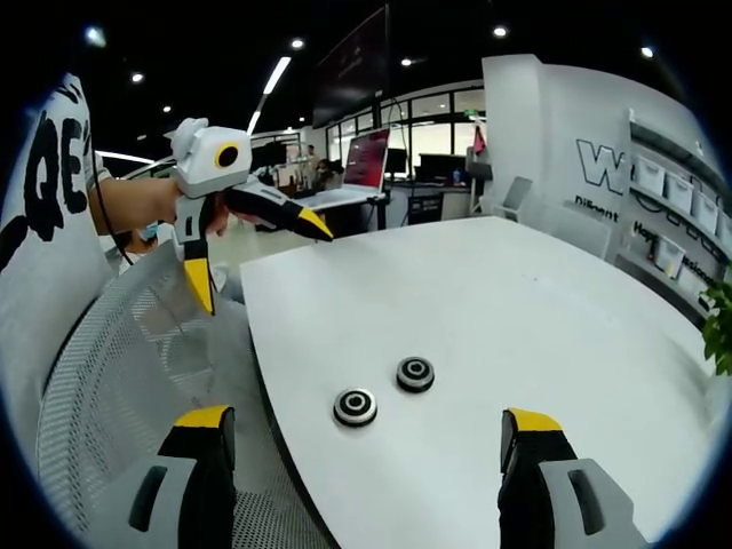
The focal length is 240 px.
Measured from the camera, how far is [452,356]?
29.9 centimetres

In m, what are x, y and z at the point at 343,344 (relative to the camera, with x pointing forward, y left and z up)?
(0.324, 0.033, -0.073)

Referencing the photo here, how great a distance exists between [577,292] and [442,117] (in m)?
3.875

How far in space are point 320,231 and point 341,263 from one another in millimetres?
298

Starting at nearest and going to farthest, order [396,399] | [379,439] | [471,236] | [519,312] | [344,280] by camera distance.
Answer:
[379,439] < [396,399] < [519,312] < [344,280] < [471,236]

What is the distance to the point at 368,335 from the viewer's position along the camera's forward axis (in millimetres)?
339

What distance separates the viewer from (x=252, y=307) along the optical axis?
0.405 metres

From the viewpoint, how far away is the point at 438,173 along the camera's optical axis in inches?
108.15

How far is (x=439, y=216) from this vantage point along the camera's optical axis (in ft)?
7.757

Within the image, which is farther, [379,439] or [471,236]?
[471,236]

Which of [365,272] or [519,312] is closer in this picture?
[519,312]

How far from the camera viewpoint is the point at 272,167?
3.176 meters

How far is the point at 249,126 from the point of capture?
379.1cm

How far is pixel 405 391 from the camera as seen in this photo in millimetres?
254

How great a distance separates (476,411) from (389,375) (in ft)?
0.364

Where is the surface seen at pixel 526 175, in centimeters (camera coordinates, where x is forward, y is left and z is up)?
(178.2, -153.1, 111.9)

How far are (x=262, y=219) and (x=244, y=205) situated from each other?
0.087 ft

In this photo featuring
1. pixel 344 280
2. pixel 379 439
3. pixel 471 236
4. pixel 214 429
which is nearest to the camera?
pixel 214 429

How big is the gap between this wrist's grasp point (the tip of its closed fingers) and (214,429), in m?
0.085

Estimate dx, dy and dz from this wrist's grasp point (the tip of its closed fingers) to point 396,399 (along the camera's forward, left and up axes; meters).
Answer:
(0.119, -0.027, -0.056)

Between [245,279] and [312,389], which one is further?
[245,279]

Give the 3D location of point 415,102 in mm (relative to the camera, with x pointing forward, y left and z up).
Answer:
(3254, -836, 3322)

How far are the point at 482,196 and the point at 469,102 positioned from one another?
5.796 feet

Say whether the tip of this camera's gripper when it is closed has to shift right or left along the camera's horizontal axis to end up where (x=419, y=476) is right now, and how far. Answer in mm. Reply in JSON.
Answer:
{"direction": "right", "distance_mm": 41}

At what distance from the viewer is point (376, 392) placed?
0.254 m

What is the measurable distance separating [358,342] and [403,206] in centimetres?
204.5

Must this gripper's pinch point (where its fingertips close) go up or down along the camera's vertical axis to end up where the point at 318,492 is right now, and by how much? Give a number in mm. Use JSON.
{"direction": "down", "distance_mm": 111}
